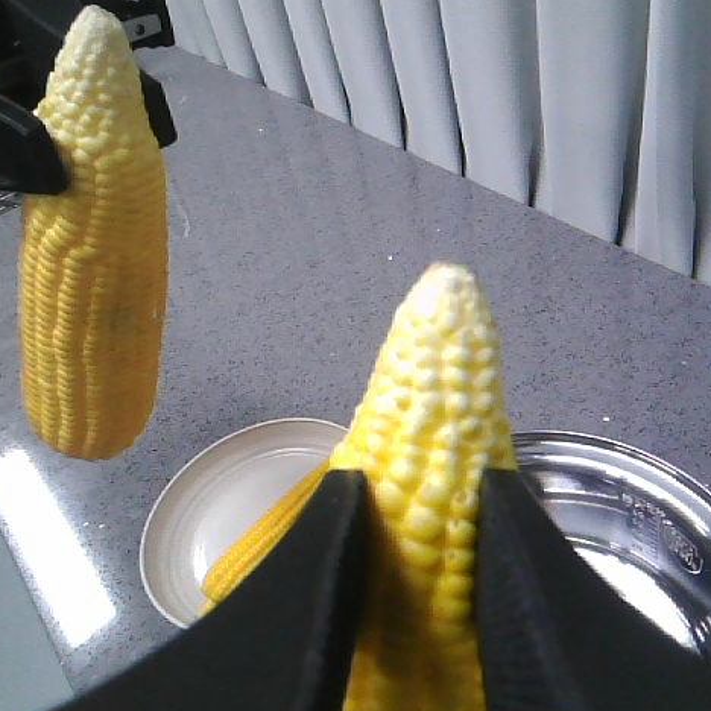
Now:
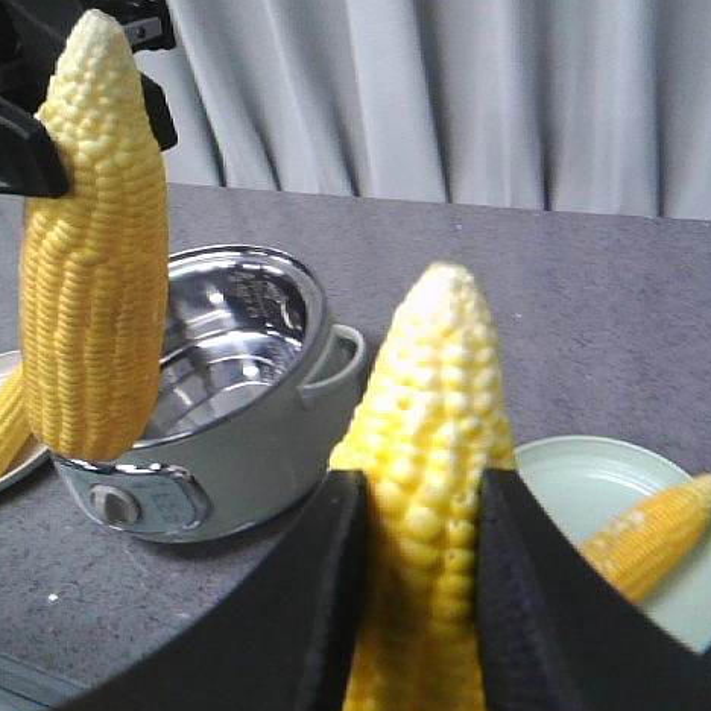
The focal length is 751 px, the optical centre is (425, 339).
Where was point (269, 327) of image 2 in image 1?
hidden
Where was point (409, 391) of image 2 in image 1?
moved
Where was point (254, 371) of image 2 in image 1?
hidden
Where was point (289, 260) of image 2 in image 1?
hidden
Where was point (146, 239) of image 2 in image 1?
moved
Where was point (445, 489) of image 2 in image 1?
moved
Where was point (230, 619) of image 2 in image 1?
on the gripper
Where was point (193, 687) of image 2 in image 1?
on the gripper
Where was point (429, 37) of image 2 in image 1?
[697, 56]
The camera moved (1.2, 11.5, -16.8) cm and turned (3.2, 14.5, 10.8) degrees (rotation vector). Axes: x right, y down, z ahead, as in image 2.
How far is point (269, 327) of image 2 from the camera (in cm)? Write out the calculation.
In image 1: hidden, so can't triangulate
Depth by eye ≈ 63.5 cm
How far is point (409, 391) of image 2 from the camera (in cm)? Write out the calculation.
In image 1: it moved, so can't triangulate
Depth by eye ≈ 11.6 cm
